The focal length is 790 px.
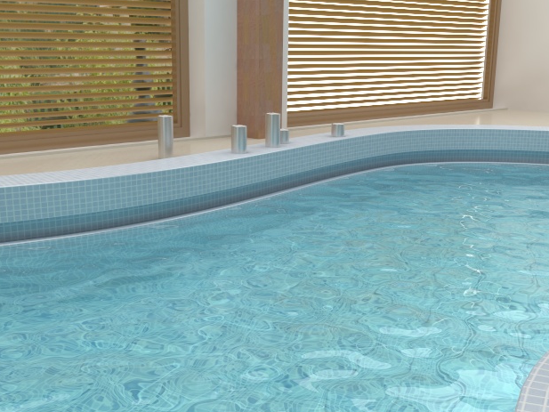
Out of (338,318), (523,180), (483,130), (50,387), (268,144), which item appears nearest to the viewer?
(50,387)

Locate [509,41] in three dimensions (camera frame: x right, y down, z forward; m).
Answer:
(3.16, -2.21, 10.73)

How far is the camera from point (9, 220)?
443 cm

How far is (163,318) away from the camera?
131 inches

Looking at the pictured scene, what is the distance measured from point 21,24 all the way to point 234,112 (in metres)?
2.02

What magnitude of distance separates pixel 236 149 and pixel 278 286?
2.16 meters

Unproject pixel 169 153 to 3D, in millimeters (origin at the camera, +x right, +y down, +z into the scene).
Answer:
(-785, -390, 5948)

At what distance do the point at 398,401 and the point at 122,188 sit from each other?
272cm

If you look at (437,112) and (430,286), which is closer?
(430,286)

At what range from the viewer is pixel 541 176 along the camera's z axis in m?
7.02

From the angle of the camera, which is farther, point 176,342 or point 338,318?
point 338,318

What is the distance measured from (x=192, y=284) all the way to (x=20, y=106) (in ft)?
10.8

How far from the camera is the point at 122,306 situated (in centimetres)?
346

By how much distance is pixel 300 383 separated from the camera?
2700mm

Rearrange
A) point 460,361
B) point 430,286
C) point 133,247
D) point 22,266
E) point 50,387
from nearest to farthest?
point 50,387 < point 460,361 < point 430,286 < point 22,266 < point 133,247

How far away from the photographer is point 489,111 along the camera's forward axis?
10.5 m

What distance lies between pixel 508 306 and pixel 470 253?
917mm

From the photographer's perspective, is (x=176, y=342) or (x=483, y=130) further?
(x=483, y=130)

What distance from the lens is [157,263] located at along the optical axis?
413 cm

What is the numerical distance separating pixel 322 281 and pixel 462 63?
7.66 meters

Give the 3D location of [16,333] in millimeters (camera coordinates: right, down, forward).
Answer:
(-1027, 507, 3131)

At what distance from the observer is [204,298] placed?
3584 millimetres

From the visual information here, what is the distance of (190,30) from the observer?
7.14 meters
